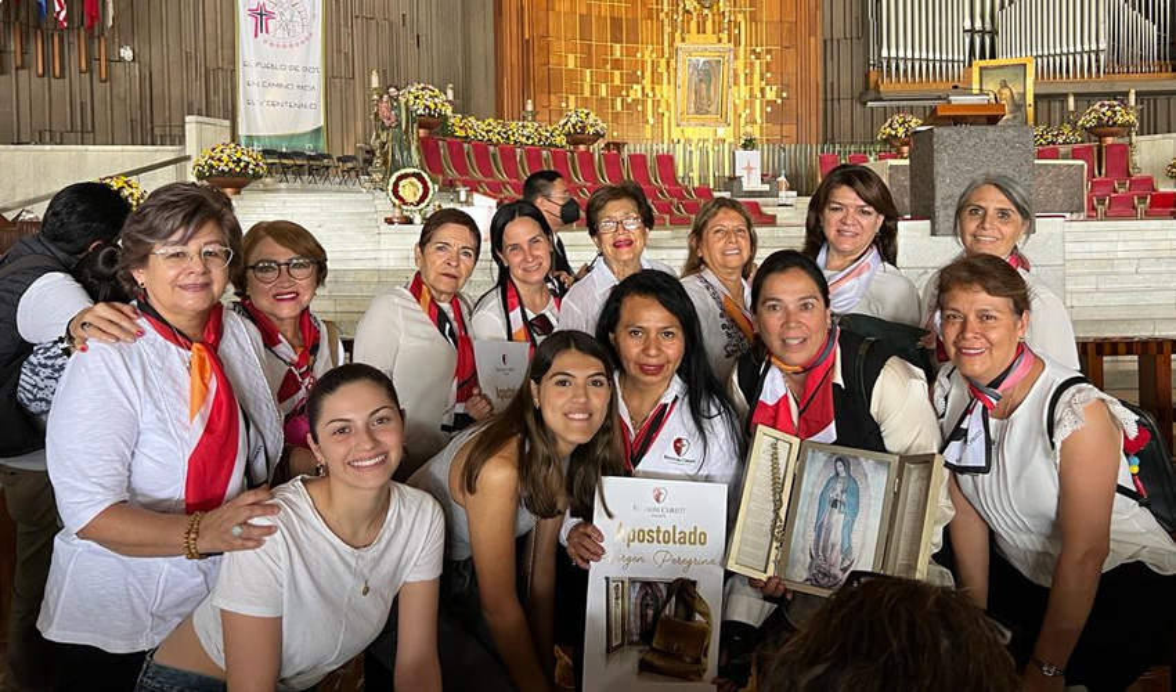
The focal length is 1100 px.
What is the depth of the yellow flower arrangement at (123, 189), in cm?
757.0
